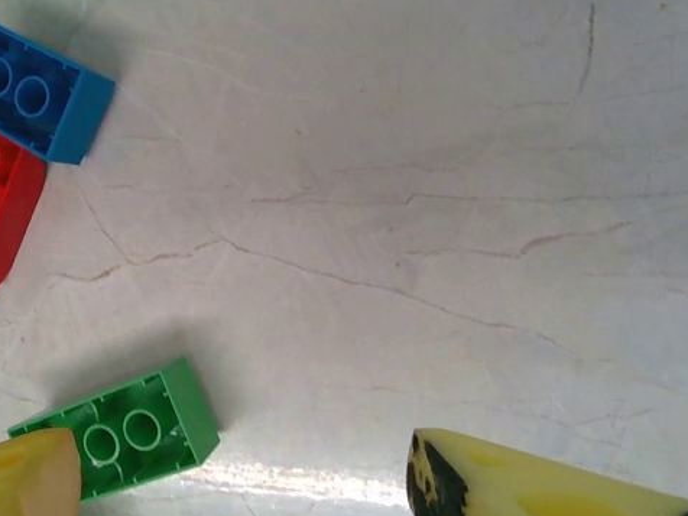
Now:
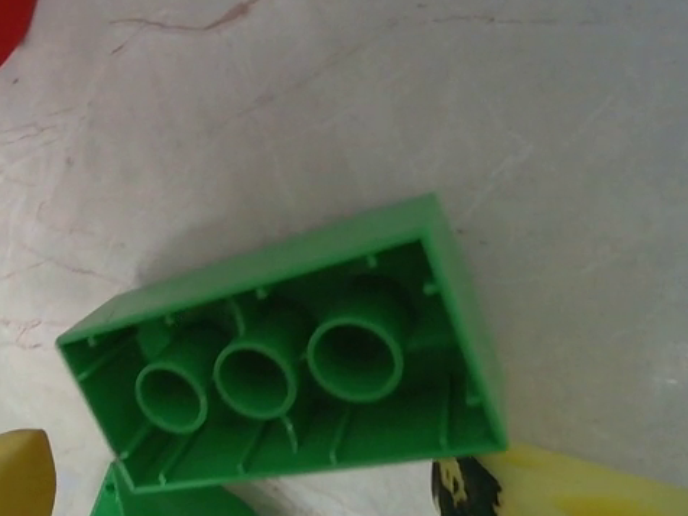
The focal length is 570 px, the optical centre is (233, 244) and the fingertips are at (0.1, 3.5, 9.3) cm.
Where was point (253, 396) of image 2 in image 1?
[101, 453]
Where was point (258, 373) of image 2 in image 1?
[103, 441]
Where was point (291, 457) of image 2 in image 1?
[117, 483]
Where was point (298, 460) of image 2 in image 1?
[122, 485]
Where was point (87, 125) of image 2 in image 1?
[33, 320]
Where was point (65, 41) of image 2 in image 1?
[26, 281]
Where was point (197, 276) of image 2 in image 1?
[81, 396]
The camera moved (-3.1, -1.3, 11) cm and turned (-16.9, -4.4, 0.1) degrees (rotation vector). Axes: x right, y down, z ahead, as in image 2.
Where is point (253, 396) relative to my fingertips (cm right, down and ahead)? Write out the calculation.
Match in image 1: (101, 453)
Lens distortion: small
Corrected for the turn = (101, 453) rotated by (16.9, 4.4, -0.1) degrees = (153, 275)
Parallax in y = 275 − 396 = -121 px
Pixels from centre = 275 − 244 = 31 px
Depth = (focal length × move down − pixels from centre × move ahead) ÷ parallax = (570 × (-1.3) − 31 × 11) ÷ (-121) = (-741 − 341) ÷ (-121) = -1082 ÷ (-121) = 8.9 cm
Right of the camera = (x − centre x) × depth ÷ focal length = (253 − 233) × 8.9 ÷ 570 = 0.3 cm
Down from the camera = (y − centre y) × depth ÷ focal length = (396 − 244) × 8.9 ÷ 570 = 2.4 cm
From the fingertips = (right, down, depth) − fingertips = (0.3, 2.4, 8.9) − (0.1, 3.5, 9.3) = (0.2, -1.1, -0.4) cm
Between the fingers? maybe
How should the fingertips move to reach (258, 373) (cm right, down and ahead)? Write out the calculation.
Match in image 1: (103, 441)
Lens distortion: small
Corrected for the turn = (103, 441) rotated by (16.9, 4.4, -0.1) degrees = (155, 264)
Parallax in y = 264 − 373 = -109 px
Pixels from centre = 264 − 244 = 20 px
Depth = (focal length × move down − pixels from centre × move ahead) ÷ parallax = (570 × (-1.3) − 20 × 11) ÷ (-109) = (-741 − 220) ÷ (-109) = -961 ÷ (-109) = 8.8 cm
Right of the camera = (x − centre x) × depth ÷ focal length = (258 − 233) × 8.8 ÷ 570 = 0.4 cm
Down from the camera = (y − centre y) × depth ÷ focal length = (373 − 244) × 8.8 ÷ 570 = 2.0 cm
From the fingertips = (right, down, depth) − fingertips = (0.4, 2.0, 8.8) − (0.1, 3.5, 9.3) = (0.3, -1.5, -0.5) cm
Between the fingers? maybe
